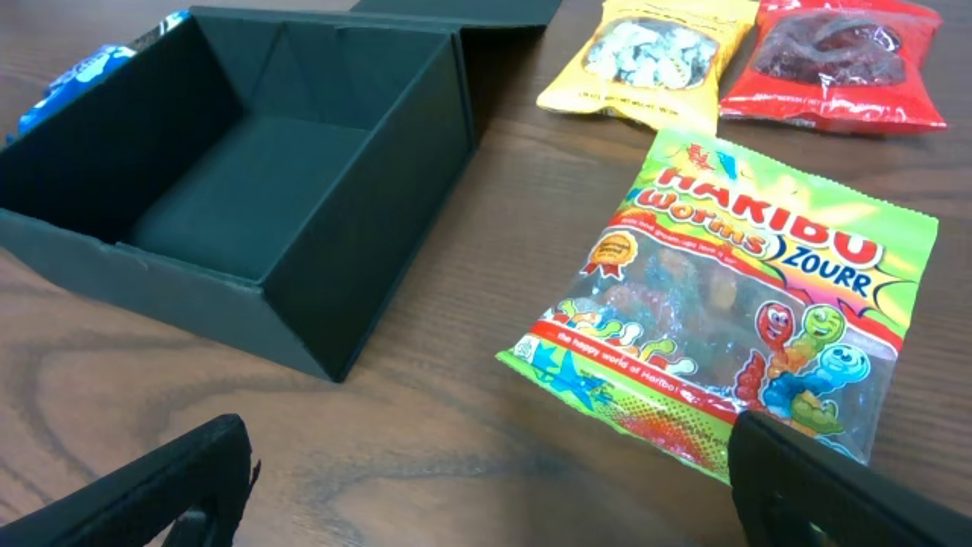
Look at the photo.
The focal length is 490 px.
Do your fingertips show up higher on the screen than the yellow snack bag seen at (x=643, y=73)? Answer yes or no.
No.

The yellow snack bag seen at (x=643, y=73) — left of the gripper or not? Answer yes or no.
no

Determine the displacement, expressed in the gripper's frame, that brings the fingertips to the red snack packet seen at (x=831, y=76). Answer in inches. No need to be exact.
You'd move 8 in to the right, 2 in up and 9 in forward.

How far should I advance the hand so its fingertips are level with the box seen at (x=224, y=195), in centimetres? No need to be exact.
Close to 25 cm.

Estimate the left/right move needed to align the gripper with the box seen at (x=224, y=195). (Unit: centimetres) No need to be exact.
My estimate is 18 cm to the left.

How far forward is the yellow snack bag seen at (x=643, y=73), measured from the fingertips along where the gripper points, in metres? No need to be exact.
0.26 m forward.

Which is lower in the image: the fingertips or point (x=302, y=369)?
In the image, the fingertips appear lower than point (x=302, y=369).

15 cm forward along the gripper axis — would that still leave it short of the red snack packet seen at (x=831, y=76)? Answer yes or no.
yes

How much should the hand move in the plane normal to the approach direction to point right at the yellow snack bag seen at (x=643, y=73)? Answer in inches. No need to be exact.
To center the yellow snack bag seen at (x=643, y=73) on the tool axis, the gripper moves 4 in to the right and 2 in up.

